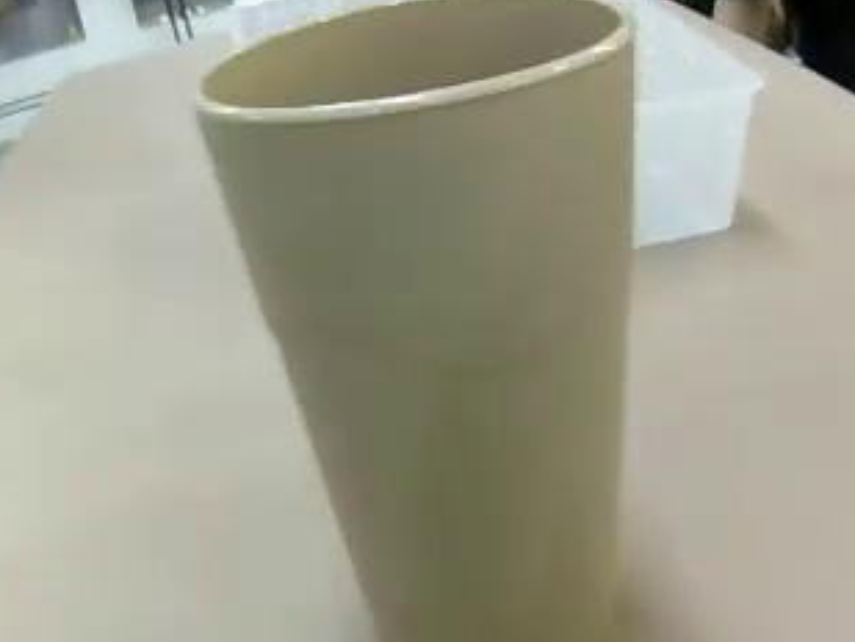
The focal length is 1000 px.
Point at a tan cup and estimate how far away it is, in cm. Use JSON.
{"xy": [444, 344], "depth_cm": 17.8}
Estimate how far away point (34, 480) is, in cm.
37.4
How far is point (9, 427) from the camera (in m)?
0.410
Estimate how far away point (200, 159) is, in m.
0.645
